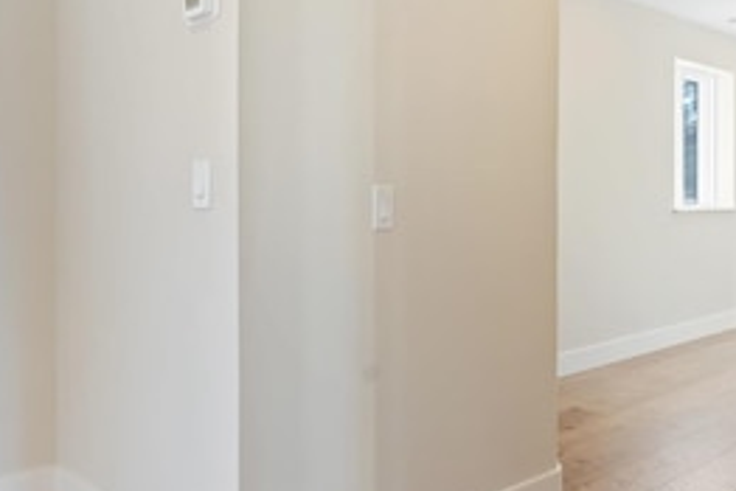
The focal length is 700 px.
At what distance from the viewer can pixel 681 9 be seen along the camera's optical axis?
18.3 ft

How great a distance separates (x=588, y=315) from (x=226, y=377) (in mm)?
3610

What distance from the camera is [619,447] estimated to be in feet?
11.4

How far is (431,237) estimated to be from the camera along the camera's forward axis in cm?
218

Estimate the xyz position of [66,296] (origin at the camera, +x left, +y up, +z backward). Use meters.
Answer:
(1.10, -0.18, -2.37)

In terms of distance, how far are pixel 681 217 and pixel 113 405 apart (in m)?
4.86

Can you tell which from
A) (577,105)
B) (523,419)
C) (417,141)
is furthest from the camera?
(577,105)

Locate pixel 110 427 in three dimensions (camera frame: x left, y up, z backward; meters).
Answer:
(0.84, -0.59, -2.16)

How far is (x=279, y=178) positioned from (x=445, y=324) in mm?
786

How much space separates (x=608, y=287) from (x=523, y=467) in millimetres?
2732

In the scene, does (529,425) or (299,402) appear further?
(529,425)

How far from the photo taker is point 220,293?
5.65ft

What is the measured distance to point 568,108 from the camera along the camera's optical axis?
15.6ft

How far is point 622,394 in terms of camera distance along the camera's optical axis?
4.37 metres

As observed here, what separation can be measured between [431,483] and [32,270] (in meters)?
1.52

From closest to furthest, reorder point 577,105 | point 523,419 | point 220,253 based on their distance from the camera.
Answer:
point 220,253 < point 523,419 < point 577,105

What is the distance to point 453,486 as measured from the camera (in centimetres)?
232

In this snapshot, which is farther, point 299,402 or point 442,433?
point 442,433

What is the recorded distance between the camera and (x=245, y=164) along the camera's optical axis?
5.48 feet

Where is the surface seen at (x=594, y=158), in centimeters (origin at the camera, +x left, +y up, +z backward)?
(-139, 59, -493)

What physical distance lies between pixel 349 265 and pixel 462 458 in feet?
2.65

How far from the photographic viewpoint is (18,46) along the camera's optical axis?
2238 millimetres

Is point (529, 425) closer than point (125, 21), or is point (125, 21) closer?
point (125, 21)
